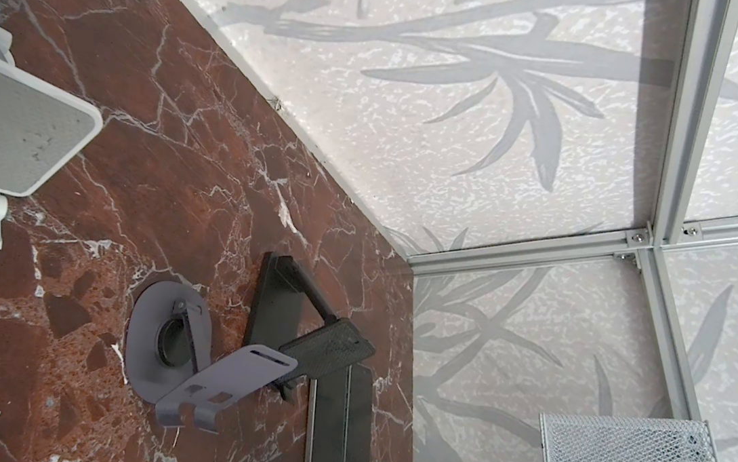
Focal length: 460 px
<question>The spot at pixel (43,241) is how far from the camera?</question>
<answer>24 cm</answer>
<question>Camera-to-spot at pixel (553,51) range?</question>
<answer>51 cm</answer>
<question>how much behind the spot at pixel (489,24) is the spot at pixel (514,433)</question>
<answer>30 cm</answer>
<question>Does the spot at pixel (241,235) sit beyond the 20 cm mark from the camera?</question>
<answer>yes</answer>
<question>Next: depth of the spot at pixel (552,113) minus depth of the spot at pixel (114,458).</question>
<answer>33 cm</answer>
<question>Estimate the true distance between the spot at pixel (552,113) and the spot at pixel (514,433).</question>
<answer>47 cm</answer>
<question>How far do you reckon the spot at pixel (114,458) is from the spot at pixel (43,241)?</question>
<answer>13 cm</answer>
